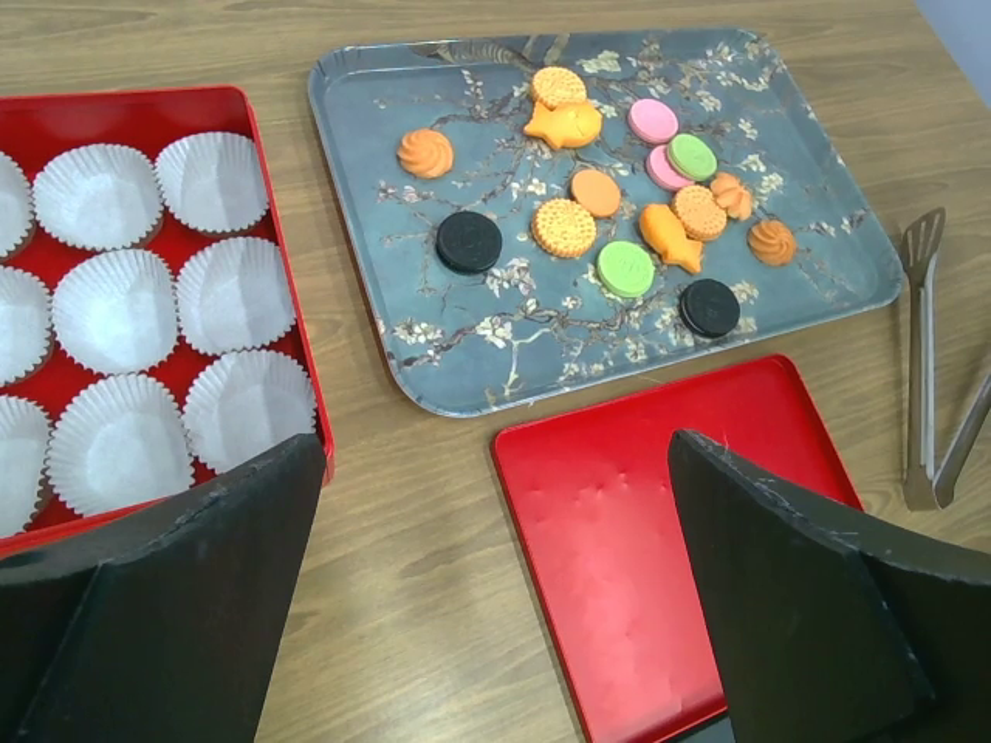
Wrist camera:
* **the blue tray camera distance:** 0.422 meters
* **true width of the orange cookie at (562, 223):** 0.048 meters
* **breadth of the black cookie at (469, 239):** 0.045 meters
